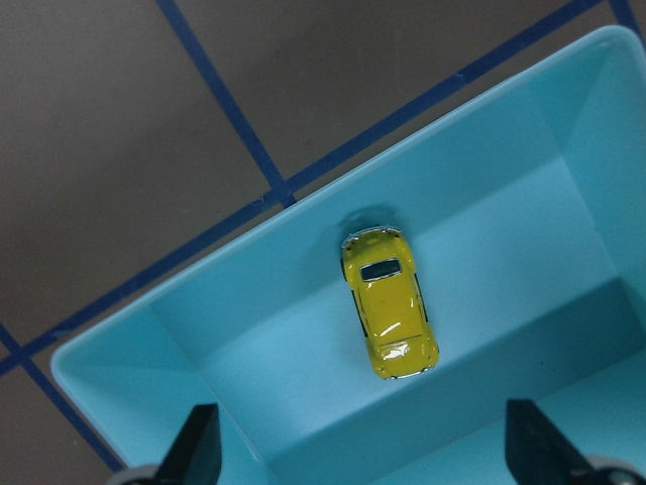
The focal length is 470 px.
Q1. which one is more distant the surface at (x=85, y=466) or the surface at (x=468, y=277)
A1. the surface at (x=85, y=466)

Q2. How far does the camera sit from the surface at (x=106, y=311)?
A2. ~348 mm

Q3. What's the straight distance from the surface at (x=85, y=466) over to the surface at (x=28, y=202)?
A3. ~221 mm

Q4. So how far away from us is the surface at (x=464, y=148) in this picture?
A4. ~306 mm

